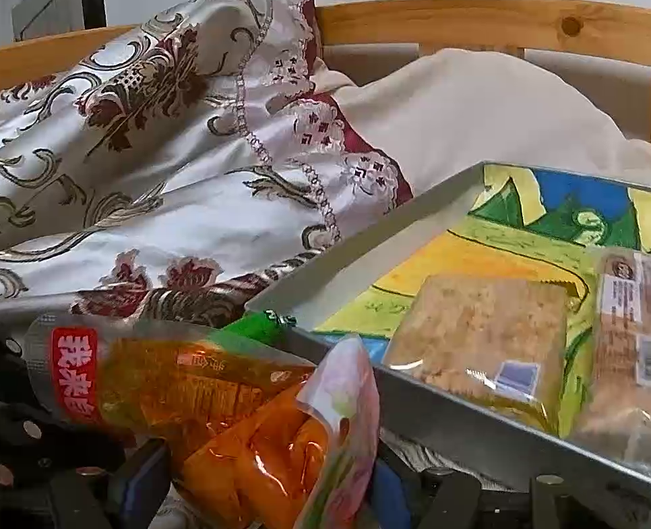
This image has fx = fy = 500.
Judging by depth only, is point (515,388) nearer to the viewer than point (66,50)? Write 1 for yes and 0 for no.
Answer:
1
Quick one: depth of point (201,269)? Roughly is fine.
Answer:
That's 11 inches.
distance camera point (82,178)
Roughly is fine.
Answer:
I'd say 14 inches.
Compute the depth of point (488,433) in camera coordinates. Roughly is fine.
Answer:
Close to 6 inches.
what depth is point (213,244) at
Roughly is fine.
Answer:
12 inches or so.
